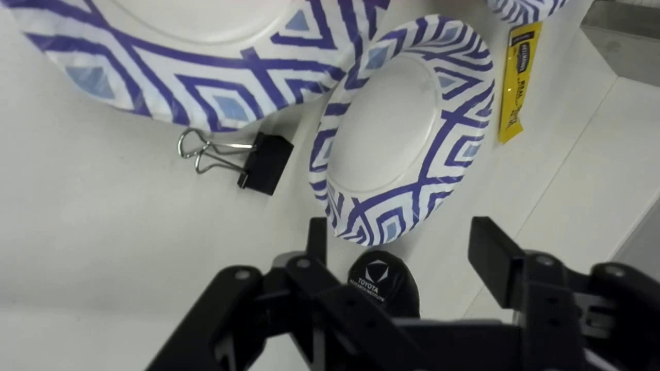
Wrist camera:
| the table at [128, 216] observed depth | 188 mm. |
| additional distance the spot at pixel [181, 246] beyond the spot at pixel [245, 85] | 50 mm. |
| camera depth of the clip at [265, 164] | 205 mm. |
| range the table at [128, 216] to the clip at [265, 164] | 72 mm. |
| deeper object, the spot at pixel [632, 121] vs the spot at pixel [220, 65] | The spot at pixel [632, 121]. |
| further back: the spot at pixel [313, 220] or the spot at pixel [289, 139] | The spot at pixel [289, 139]. |
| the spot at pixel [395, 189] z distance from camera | 286 mm. |
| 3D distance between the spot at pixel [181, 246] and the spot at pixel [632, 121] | 532 mm. |
